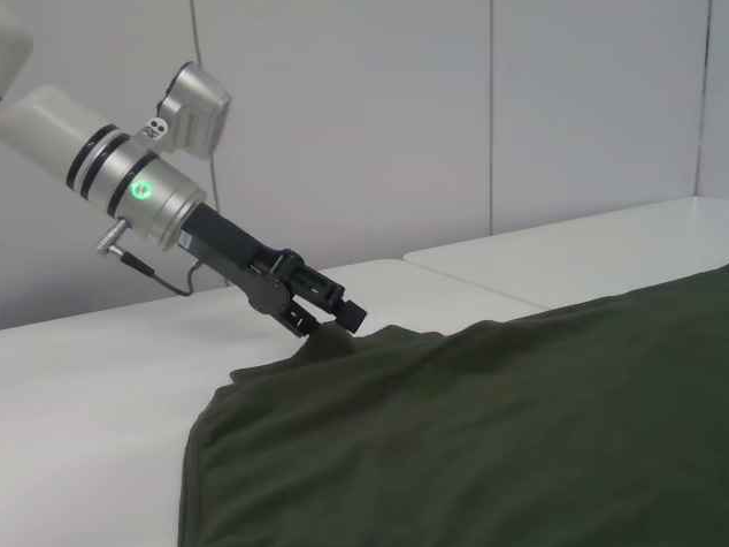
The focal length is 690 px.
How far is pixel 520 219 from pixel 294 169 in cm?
37.4

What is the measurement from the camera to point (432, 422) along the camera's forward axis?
44.3cm

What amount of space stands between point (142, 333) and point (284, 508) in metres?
0.358

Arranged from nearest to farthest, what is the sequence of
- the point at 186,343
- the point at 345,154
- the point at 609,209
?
the point at 186,343
the point at 345,154
the point at 609,209

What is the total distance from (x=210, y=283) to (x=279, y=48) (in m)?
0.298

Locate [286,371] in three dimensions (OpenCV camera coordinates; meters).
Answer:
(-0.058, 0.073, 0.521)

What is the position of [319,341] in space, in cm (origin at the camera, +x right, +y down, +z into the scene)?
(-3.8, 5.7, 58.1)

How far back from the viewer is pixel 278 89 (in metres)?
0.857

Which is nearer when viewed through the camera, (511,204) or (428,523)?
(428,523)

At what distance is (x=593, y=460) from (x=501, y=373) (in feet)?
0.433

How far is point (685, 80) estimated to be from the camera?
1.117 meters

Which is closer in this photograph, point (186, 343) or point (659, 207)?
point (186, 343)

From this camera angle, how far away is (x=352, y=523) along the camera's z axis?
1.140ft

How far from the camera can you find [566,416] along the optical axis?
44.9 cm

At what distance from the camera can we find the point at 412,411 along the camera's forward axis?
45.8cm

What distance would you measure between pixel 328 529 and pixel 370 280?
486 mm

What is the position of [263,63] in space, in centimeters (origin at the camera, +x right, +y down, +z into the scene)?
(-12.1, -25.1, 84.2)

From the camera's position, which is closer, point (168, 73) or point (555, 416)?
point (555, 416)

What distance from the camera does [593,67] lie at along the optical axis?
1.044 metres

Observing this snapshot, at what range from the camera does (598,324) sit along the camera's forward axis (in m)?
0.616

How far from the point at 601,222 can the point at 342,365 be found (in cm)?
66.1

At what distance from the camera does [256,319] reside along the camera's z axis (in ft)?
2.274

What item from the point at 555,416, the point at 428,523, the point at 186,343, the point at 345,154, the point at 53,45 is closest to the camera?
the point at 428,523
